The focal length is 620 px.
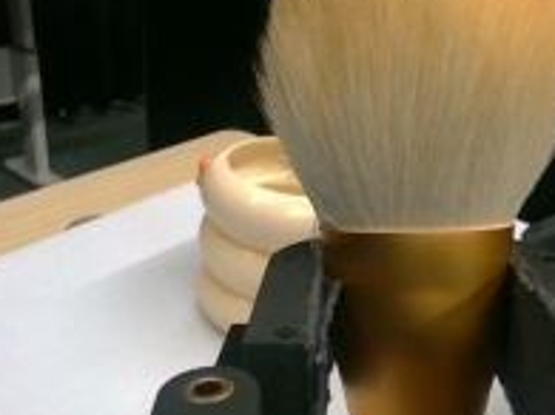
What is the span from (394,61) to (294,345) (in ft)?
0.121

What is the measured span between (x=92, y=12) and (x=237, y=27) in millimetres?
988

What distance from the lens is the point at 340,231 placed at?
86 mm

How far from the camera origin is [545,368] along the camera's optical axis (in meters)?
0.072

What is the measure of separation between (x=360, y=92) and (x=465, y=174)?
0.018 m

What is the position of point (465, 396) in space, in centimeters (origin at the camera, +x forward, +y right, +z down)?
(8.7, 2.8, 2.8)

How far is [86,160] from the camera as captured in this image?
214.3 cm

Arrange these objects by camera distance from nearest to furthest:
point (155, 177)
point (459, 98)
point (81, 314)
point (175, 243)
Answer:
point (459, 98) < point (81, 314) < point (175, 243) < point (155, 177)

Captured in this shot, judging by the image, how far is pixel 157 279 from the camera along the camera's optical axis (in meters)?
0.411

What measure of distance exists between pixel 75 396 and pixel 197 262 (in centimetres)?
13.5

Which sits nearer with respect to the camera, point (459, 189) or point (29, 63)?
point (459, 189)

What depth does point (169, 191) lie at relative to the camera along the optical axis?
520 mm

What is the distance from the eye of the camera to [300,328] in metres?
0.072

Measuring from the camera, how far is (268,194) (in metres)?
0.319

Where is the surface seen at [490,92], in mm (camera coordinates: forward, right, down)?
(77, 27, -15)

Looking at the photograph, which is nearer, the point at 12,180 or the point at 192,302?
the point at 192,302

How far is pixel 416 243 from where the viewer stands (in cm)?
8.1

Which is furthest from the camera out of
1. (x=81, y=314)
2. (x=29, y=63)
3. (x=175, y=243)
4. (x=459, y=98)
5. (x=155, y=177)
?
(x=29, y=63)

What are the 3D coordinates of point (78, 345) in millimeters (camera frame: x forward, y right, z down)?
(352, -108, 77)

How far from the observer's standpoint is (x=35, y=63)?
1.798 meters
